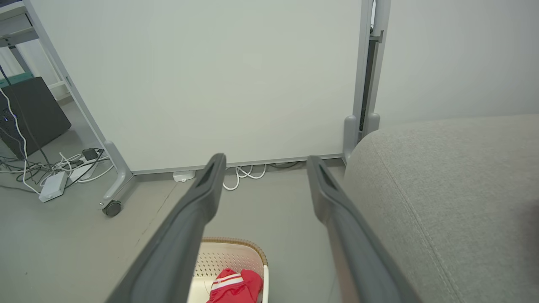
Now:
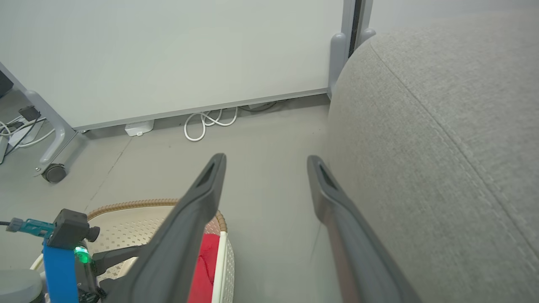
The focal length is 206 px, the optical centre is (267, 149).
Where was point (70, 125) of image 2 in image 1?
[130, 169]
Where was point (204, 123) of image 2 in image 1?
[238, 175]
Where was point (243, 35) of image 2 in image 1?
[278, 114]
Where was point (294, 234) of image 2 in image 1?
[314, 277]
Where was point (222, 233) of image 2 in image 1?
[265, 266]
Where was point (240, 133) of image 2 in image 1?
[268, 186]
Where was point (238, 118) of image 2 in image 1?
[266, 172]
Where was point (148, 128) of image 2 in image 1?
[191, 176]
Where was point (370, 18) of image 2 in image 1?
[375, 106]
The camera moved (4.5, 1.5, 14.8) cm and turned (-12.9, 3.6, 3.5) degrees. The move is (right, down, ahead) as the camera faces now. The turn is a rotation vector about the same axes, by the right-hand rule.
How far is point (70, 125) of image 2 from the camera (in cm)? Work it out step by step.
Same point in image 1: (130, 169)
Lens distortion: too large to triangulate
Depth ≈ 70.8 cm
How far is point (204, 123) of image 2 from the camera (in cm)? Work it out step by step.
Same point in image 1: (238, 175)
Lens distortion: small
Corrected for the turn = (238, 175) rotated by (12.9, -3.6, -3.5) degrees = (225, 131)
Shift in x = 225 - 204 = 21 px
Pixels from centre = 225 - 267 = -42 px
Depth = (focal length · move right - pixels from centre · move ahead) / shift = (206 · 4.5 - (-42) · 14.8) / 21 = (927 - (-621.6)) / 21 = 1548.6 / 21 = 73.7 cm
